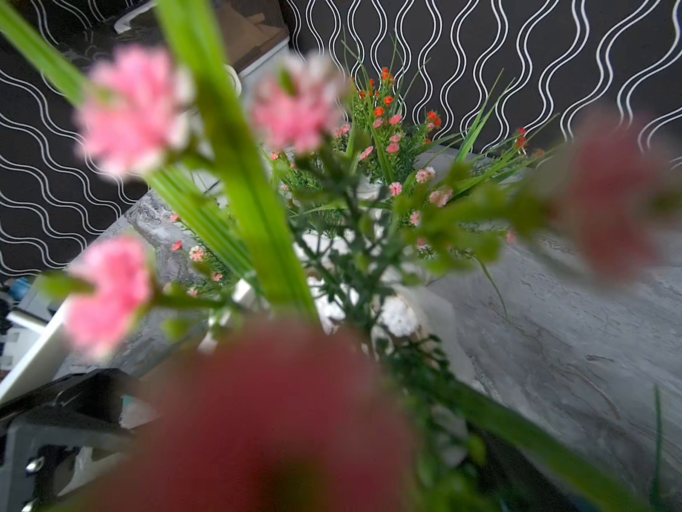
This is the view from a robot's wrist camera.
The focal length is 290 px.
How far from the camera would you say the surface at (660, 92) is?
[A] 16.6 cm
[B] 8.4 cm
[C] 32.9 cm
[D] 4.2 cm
C
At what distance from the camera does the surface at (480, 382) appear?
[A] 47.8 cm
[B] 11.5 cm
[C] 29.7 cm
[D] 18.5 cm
C
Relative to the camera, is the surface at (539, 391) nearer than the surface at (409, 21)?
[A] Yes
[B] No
A
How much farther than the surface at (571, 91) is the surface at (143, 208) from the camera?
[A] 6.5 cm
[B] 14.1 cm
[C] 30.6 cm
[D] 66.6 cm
B
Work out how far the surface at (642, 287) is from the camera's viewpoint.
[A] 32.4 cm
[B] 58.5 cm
A
